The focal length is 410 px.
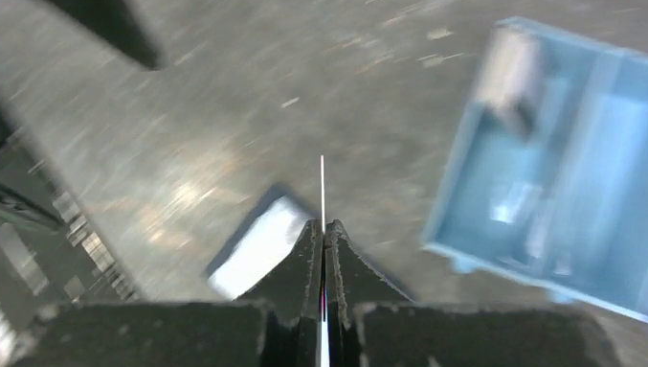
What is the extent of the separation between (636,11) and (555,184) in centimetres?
16.1

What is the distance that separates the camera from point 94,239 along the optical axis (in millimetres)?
380

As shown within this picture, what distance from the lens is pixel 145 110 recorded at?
0.378 meters

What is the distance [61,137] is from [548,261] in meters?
0.443

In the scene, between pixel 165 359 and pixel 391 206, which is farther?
pixel 391 206

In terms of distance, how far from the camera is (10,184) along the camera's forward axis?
387mm

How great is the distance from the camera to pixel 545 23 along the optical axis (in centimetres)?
34.6

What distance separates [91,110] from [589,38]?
0.444 meters

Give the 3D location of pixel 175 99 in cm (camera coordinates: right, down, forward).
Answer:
(-13.4, -7.6, 37.6)

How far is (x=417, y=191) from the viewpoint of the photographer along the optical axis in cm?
35.3

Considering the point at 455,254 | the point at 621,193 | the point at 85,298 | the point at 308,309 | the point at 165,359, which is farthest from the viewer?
the point at 85,298

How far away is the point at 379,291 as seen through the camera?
0.083 m

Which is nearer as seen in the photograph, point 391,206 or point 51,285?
point 391,206

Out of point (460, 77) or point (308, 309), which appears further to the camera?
point (460, 77)

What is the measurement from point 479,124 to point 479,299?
0.148 metres

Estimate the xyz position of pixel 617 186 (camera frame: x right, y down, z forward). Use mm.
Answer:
(242, 2, 335)

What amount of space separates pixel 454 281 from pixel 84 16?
1.033 feet

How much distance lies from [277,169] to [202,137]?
0.074m

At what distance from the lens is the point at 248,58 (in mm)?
370

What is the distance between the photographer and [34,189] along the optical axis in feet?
1.264

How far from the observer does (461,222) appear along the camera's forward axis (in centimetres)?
34.8

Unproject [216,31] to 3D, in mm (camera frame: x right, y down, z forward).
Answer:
(-97, -138, 373)

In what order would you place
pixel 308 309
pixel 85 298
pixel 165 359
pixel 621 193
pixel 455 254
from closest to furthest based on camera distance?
pixel 165 359, pixel 308 309, pixel 455 254, pixel 621 193, pixel 85 298
